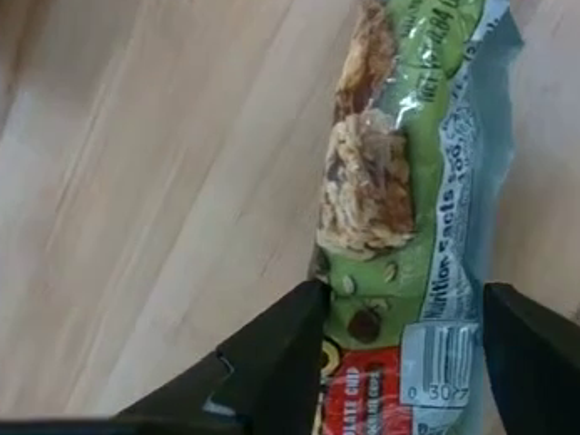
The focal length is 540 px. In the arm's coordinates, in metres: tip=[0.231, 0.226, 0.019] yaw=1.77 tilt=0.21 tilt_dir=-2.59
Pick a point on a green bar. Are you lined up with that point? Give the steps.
Green bar: pixel (410, 191)
Where the gripper would land: (404, 305)
Error right in the picture ≈ 0.001 m
Error up in the picture ≈ 0.024 m
Picture right, in the arm's axes = (cos(yaw), sin(yaw)) = (cos(1.77), sin(1.77)) = (-0.198, 0.980)
Picture up, in the arm's axes = (-sin(yaw), cos(yaw)) = (-0.980, -0.198)
Move = error right × picture right + error up × picture up = 0.001 × (-0.198, 0.980) + 0.024 × (-0.980, -0.198) = (-0.024, -0.004) m
Goal = tip + move = (0.231, 0.226) + (-0.024, -0.004) = (0.207, 0.222) m
Distance to move = √((-0.024)² + (-0.004)²) = 0.024 m
Lined up (within 0.02 m)? 0.024 ≥ 0.02, so no
